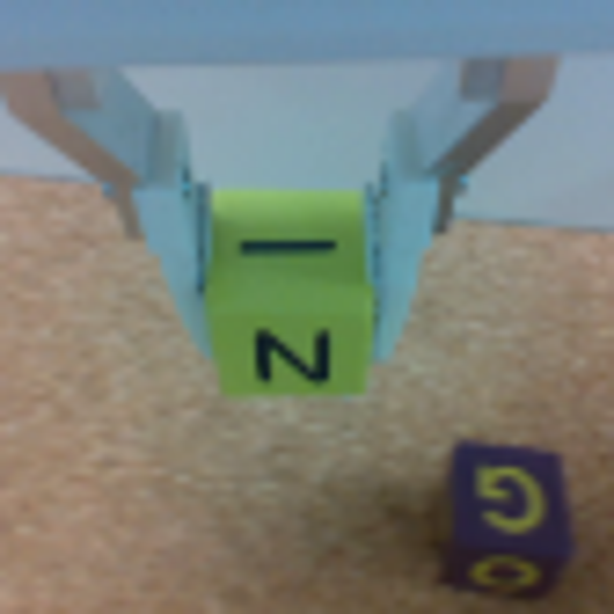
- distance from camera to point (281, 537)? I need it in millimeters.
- The depth is 264mm.
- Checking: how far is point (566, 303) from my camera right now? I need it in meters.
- It's 0.327m away.
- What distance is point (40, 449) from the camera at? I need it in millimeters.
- Estimated at 285mm.
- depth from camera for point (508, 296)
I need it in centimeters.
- Estimated at 32.9cm.
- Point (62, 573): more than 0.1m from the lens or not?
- Yep.
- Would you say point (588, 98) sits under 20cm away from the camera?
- Nope.
